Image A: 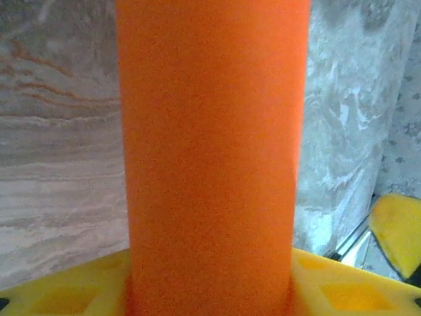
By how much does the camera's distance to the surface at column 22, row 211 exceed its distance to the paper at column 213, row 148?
Just about 68 mm.
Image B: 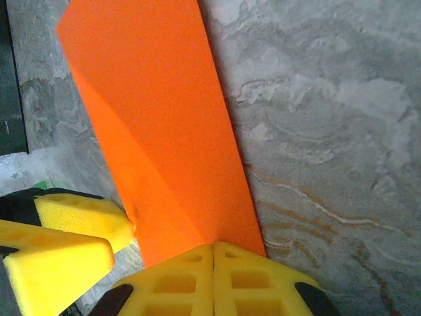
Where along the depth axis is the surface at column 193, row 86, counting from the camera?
83 mm, roughly.
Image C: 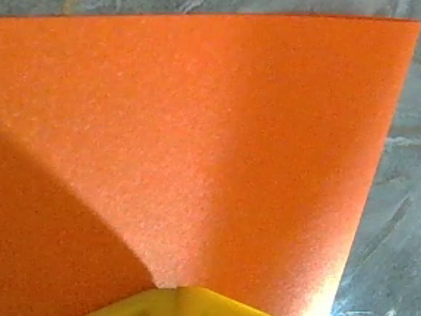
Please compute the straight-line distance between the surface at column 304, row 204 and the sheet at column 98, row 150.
approx 52 mm
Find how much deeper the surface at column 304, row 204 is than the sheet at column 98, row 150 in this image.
Close to 41 mm.
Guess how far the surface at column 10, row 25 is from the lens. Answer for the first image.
About 95 mm from the camera.
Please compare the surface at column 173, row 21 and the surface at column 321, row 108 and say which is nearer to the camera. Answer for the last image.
That would be the surface at column 173, row 21.
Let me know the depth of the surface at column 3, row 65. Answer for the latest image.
Roughly 56 mm.
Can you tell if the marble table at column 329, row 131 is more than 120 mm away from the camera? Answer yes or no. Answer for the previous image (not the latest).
no
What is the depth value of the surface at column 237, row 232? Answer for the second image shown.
Approximately 83 mm.
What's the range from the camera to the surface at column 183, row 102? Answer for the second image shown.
About 88 mm from the camera.
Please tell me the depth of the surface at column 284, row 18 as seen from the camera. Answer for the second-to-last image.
It's roughly 58 mm from the lens.
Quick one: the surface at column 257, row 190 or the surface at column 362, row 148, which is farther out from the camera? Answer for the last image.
The surface at column 362, row 148.
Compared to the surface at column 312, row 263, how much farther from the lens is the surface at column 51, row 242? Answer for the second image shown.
The surface at column 51, row 242 is 43 mm farther back.
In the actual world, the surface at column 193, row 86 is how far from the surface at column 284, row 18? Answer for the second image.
Looks like 34 mm.
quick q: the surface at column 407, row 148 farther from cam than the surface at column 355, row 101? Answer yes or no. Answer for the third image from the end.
yes
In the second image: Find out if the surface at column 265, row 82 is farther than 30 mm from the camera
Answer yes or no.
yes
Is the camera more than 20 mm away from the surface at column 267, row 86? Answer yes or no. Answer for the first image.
yes
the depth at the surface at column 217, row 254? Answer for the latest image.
About 96 mm.
